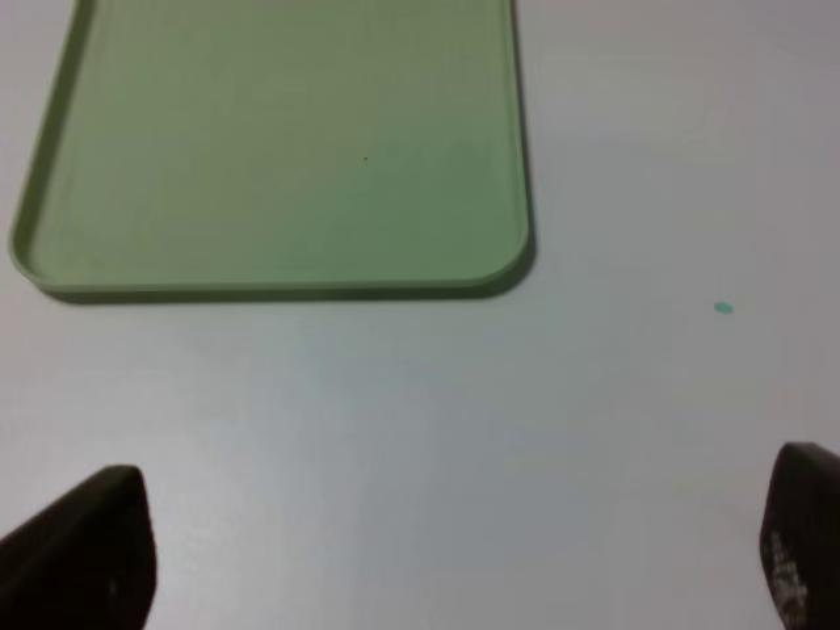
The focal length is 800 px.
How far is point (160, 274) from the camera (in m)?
0.410
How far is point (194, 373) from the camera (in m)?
0.385
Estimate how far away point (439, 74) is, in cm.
47.3
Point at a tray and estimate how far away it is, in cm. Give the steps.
Position in the image: (277, 146)
Edge pixels: (34, 151), (525, 151)
Span in the image = 525 − 34 = 491 px
Physical span ≈ 26.8 cm
Distance from the camera = focal length × physical span / span in the image = 800 × 26.8 / 491 = 43.7 cm
